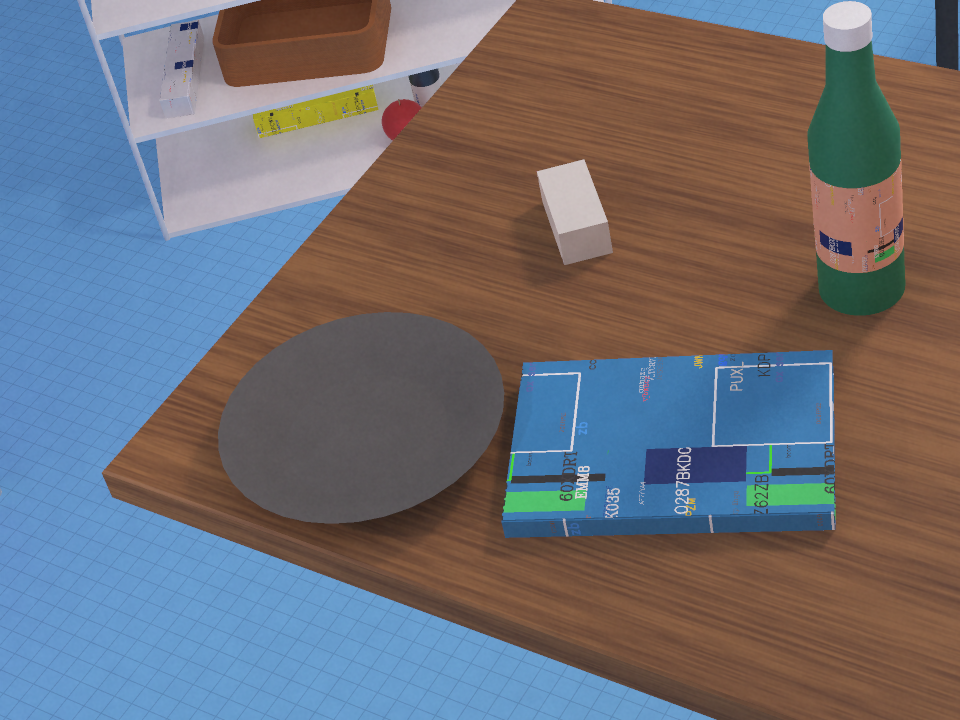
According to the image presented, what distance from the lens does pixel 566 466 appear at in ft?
4.40

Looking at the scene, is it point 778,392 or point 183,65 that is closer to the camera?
point 778,392

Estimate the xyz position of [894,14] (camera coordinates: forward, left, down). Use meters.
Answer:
(3.111, -0.629, -0.525)

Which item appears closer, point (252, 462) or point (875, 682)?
point (875, 682)

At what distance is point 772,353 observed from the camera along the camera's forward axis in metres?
1.38

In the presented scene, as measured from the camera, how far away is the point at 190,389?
148.1 centimetres

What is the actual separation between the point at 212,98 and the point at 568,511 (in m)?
1.74

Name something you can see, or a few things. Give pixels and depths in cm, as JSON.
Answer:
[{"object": "bottle", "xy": [855, 173], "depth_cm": 133.2}, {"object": "block", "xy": [574, 212], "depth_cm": 150.3}]

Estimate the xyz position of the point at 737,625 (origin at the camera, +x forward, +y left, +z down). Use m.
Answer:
(1.246, -0.157, 0.162)

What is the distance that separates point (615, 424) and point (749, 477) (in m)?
0.10

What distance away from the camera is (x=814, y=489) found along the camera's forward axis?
4.238 feet

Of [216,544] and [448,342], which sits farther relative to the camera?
[216,544]

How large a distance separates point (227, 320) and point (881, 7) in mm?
1112

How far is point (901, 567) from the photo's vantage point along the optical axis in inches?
49.49

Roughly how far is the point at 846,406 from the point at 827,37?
0.25m

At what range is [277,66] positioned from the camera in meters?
2.91

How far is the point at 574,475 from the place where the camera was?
133.5 cm

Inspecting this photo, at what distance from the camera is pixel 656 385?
1381mm
